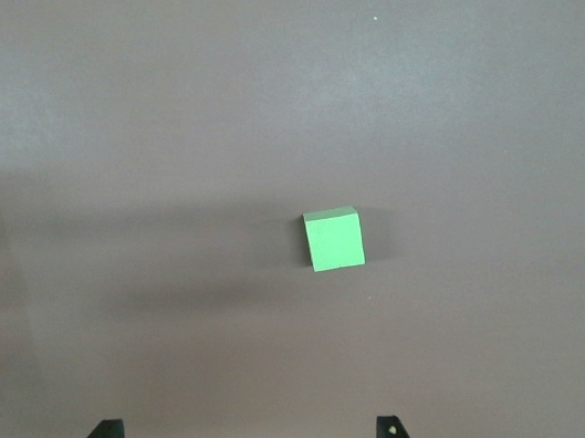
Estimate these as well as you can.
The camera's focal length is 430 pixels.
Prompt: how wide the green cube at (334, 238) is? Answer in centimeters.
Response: ~6.1 cm

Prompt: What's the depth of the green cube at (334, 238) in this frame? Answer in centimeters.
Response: ~48.3 cm

